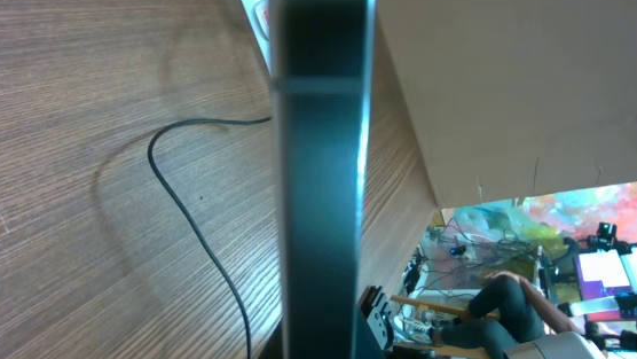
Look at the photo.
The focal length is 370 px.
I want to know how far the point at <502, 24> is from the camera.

69 cm, roughly.

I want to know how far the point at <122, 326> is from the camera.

31 cm, roughly.

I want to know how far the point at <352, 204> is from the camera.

5 cm, roughly.

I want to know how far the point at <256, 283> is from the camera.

43 cm, roughly.

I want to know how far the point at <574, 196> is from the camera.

203 cm, roughly.

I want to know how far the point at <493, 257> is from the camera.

229 cm, roughly.

